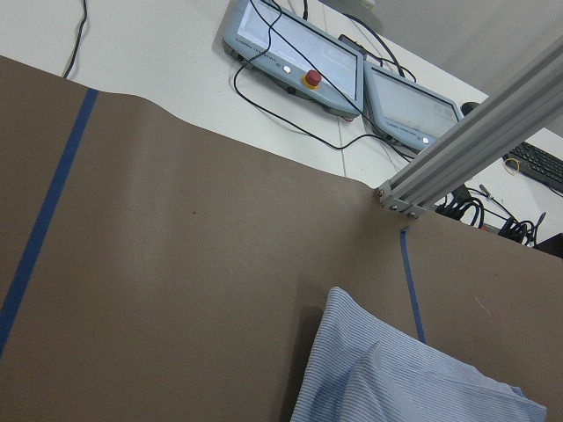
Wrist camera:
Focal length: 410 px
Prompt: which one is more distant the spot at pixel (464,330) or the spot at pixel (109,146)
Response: spot at pixel (464,330)

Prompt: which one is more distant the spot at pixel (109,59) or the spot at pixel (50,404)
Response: spot at pixel (109,59)

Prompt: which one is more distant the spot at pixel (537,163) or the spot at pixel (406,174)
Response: spot at pixel (537,163)

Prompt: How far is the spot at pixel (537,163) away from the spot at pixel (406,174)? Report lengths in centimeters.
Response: 84.7

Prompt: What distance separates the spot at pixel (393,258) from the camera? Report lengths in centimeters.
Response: 51.2

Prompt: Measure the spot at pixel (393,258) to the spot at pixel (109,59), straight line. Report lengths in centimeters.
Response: 48.7

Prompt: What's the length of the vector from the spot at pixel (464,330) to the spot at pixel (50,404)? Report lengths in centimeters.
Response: 45.0

